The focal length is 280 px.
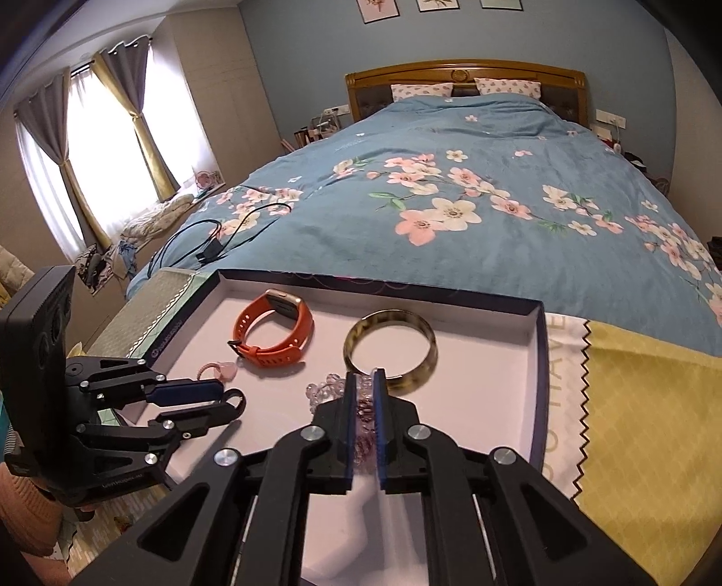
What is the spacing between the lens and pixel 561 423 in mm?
121

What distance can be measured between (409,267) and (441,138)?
674mm

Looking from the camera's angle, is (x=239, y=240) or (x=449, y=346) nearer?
(x=449, y=346)

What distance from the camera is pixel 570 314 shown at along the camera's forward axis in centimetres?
26.0

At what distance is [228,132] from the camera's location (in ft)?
6.125

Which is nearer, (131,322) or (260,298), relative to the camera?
(260,298)

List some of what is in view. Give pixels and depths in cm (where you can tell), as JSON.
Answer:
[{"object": "beaded bracelet", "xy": [324, 391]}, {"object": "tray", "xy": [538, 360], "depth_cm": 13.6}, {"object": "blue floral duvet", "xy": [451, 203], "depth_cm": 44.0}, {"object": "black cable", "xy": [216, 239]}]

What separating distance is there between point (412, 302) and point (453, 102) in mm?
1747

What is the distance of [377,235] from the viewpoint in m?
0.403

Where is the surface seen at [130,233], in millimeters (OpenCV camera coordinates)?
(-1779, -603, 1507)

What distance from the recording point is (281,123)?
2250 millimetres

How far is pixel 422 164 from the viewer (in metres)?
0.583

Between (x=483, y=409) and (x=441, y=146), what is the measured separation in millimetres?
792

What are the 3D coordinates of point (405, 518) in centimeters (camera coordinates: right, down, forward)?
(2.2, 10.5, 11.1)

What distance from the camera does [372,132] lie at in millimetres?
1174

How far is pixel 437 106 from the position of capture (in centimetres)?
129.2

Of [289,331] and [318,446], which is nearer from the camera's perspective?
[318,446]

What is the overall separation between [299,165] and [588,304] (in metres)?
1.101
